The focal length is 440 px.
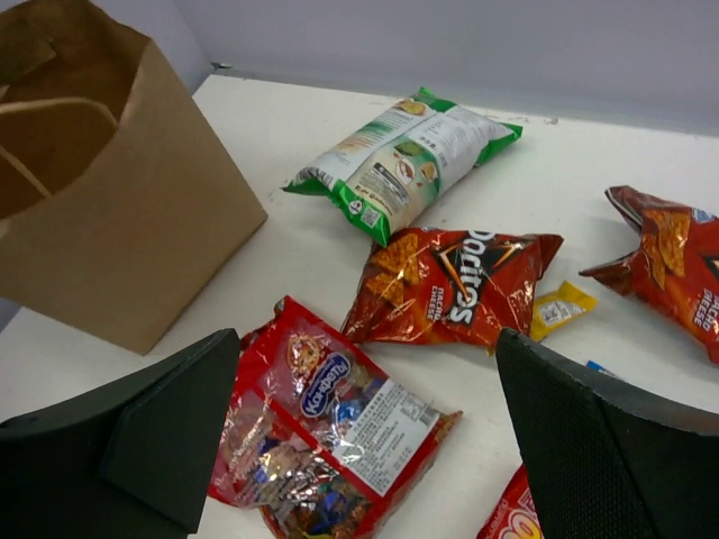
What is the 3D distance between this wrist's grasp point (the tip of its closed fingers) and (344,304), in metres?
0.397

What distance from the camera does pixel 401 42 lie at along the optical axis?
66.6cm

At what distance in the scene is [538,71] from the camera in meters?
0.610

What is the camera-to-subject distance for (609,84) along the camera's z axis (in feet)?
1.910

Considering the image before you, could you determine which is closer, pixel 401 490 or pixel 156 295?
pixel 401 490

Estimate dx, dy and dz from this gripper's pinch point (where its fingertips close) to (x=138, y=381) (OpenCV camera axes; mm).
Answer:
(-50, 6, -51)

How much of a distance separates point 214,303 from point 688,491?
0.589m

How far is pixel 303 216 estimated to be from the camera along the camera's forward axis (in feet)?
2.073

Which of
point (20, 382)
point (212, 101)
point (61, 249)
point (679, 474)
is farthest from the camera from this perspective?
point (212, 101)

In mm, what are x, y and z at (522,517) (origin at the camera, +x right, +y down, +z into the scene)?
(122, 190, 346)

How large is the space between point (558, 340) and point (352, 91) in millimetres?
527

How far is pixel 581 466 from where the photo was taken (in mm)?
91

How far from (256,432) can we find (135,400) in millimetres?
373

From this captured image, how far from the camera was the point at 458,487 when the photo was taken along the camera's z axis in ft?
1.375

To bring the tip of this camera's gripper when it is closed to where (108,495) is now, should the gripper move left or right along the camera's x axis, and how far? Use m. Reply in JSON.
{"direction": "left", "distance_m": 0.044}

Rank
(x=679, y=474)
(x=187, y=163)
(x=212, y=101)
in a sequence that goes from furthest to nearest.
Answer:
1. (x=212, y=101)
2. (x=187, y=163)
3. (x=679, y=474)

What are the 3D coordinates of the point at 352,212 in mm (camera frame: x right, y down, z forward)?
(-18, -71, 494)

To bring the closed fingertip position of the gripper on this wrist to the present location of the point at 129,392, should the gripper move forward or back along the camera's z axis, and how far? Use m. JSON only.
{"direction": "back", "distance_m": 0.058}

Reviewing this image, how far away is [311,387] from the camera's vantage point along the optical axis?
0.435 meters

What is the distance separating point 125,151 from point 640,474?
0.444 meters

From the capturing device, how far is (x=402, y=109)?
570 mm

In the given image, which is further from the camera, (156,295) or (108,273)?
(156,295)

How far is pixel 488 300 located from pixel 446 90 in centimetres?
40.7

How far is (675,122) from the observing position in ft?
1.846

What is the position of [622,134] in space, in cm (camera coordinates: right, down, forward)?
(33.3, -18.6, 57.2)

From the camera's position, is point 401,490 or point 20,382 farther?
point 20,382

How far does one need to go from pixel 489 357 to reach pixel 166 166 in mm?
389
